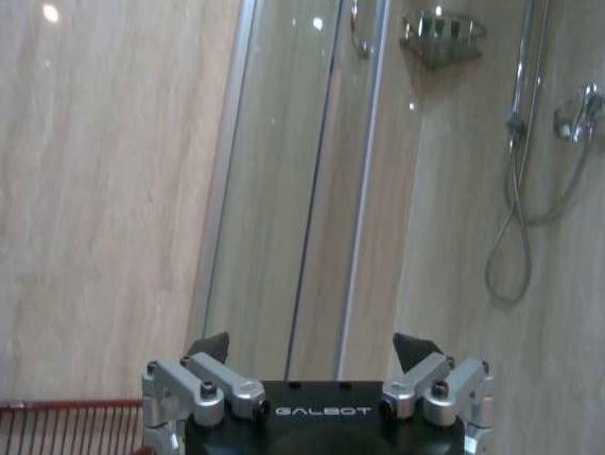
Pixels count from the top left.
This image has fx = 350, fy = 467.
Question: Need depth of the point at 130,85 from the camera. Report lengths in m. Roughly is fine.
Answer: The point at 130,85 lies at roughly 0.78 m from the camera.

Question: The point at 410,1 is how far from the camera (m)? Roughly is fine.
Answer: The camera sees the point at 410,1 at a depth of 1.38 m.

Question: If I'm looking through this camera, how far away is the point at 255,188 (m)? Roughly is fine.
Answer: The depth of the point at 255,188 is 0.79 m.

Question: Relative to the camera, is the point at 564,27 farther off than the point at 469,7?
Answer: no

